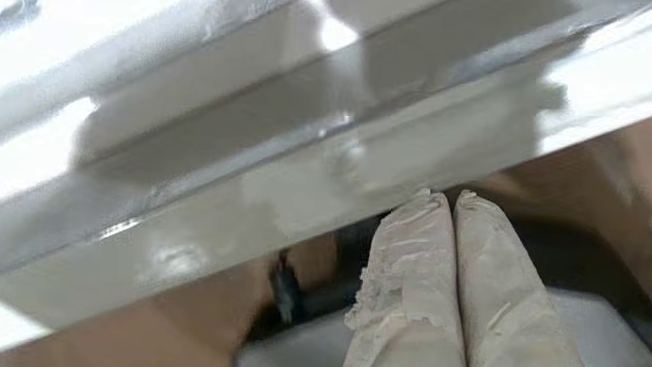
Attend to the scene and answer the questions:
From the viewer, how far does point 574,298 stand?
537 millimetres

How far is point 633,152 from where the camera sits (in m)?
0.715

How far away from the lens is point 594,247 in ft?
2.319

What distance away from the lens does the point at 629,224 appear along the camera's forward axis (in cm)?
74.5

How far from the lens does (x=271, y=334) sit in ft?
2.026

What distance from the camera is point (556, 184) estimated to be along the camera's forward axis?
2.450 ft
